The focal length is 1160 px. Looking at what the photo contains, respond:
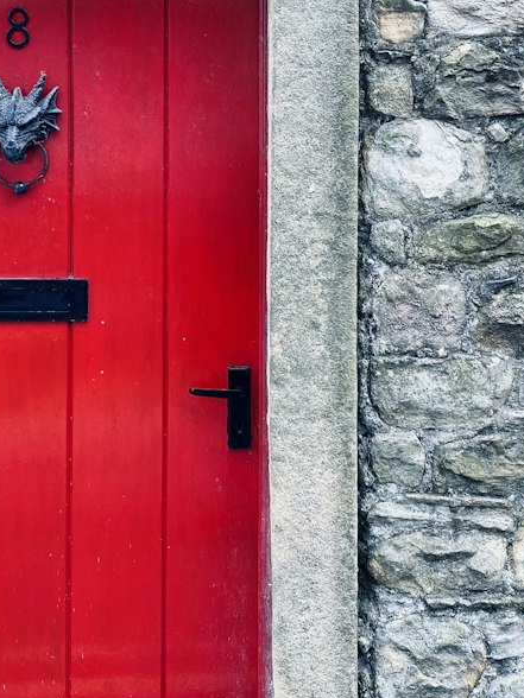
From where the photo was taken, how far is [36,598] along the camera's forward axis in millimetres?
2682

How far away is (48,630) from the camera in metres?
2.70

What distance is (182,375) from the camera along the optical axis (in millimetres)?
2641

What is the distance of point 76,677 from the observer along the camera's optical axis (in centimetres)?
271

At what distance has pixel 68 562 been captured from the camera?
2.67 meters

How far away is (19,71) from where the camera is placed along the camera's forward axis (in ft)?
8.29

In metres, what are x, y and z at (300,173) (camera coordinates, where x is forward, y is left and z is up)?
(2.38, -0.08, 0.36)

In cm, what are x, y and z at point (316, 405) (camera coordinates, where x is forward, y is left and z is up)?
(243, -11, -11)

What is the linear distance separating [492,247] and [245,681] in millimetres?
1145

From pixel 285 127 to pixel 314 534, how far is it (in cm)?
85

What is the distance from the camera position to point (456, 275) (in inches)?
95.8

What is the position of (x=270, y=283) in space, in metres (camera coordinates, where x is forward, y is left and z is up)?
(2.42, -0.02, 0.14)

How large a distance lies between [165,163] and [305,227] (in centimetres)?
40

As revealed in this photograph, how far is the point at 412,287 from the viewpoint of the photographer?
2437mm

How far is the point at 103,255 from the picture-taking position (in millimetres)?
2591

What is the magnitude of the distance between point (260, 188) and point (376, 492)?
0.70 m

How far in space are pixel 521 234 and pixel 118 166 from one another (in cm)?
89

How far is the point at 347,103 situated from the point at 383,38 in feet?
0.52
